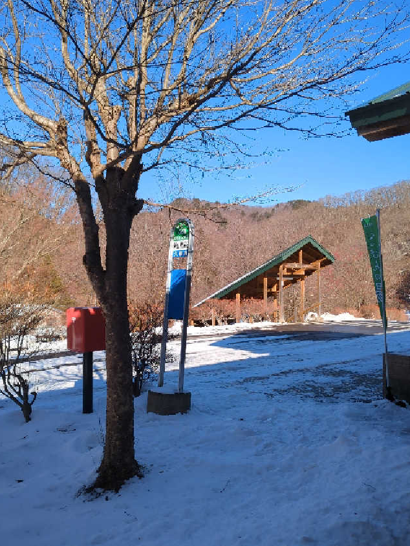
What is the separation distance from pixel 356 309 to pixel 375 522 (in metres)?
32.6

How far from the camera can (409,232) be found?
75.9m

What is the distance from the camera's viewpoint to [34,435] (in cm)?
558

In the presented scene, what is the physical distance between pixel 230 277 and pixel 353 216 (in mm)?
37837

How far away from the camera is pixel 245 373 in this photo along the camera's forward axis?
9250 millimetres

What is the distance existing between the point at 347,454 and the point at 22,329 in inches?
293

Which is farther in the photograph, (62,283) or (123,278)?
(62,283)

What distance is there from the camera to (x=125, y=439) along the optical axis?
4068 millimetres

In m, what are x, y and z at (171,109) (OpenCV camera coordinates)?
(-0.31, -1.53, 4.28)

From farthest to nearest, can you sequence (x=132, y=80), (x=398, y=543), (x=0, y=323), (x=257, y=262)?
1. (x=257, y=262)
2. (x=0, y=323)
3. (x=132, y=80)
4. (x=398, y=543)

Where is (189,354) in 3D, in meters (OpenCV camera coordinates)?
(-0.41, 2.18, 12.05)

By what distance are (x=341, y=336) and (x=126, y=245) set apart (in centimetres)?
1367

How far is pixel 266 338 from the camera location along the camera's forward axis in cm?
1587

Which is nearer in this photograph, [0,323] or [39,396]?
[39,396]

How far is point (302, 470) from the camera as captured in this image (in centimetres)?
407

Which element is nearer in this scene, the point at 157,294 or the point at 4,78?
the point at 4,78

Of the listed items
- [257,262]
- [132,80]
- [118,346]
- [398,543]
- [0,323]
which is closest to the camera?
[398,543]

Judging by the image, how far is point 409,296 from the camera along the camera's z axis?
47076mm

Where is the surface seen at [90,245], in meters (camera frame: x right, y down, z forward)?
(-1.10, -0.26, 4.34)

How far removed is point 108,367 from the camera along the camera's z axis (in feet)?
13.4

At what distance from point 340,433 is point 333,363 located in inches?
223

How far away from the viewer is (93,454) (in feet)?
15.4

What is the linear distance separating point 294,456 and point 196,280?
29.3 m
